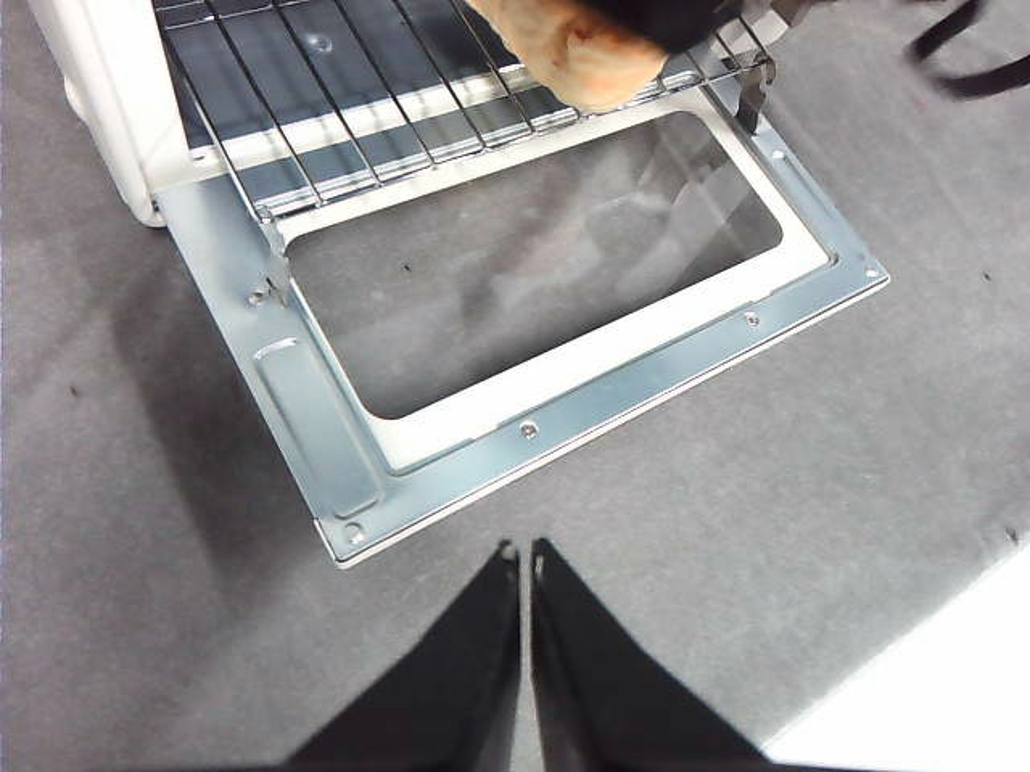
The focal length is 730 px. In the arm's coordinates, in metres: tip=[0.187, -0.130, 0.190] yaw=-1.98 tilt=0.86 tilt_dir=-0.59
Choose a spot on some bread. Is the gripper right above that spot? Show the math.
Bread: at (588, 57)
Spot straight below the gripper: (437, 662)
Gap right in the image ~ 0.023 m
Gap up in the image ~ 0.158 m
Image right, in the arm's axes = (cos(yaw), sin(yaw)) = (cos(-1.98), sin(-1.98)) = (-0.398, -0.917)
Image up, in the arm's axes = (-sin(yaw), cos(yaw)) = (0.917, -0.398)
Move = gap right * image right + gap up * image up = 0.023 * (-0.398, -0.917) + 0.158 * (0.917, -0.398) = (0.136, -0.084) m
New position = tip + move = (0.187, -0.130) + (0.136, -0.084) = (0.323, -0.214) m
Length of the move = sqrt(0.136**2 + (-0.084)**2) = 0.160 m
Lined up (within 0.02 m)? 0.160 >= 0.02, so no
